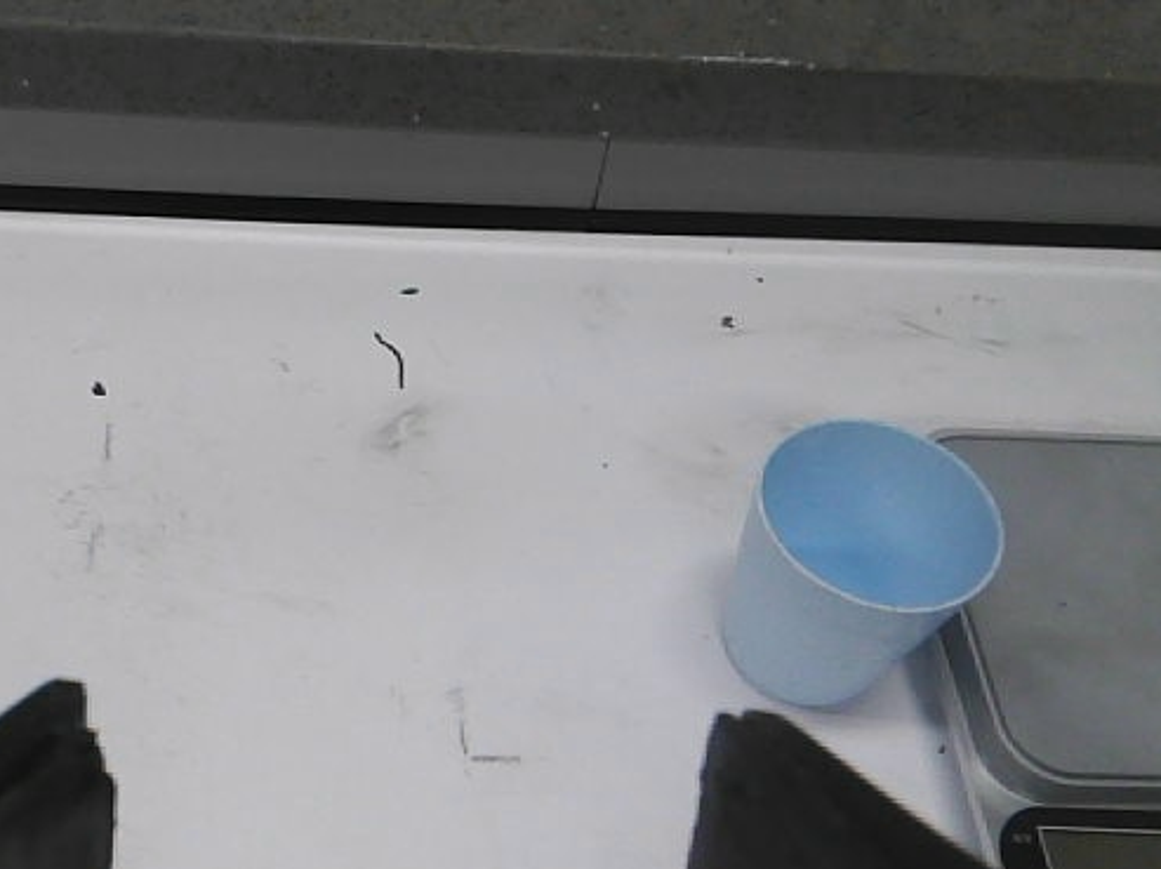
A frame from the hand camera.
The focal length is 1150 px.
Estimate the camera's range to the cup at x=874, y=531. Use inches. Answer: The cup at x=874, y=531 is at a depth of 16 inches.
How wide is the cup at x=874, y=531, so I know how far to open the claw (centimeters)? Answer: The physical width of the cup at x=874, y=531 comes out to 10 centimeters.
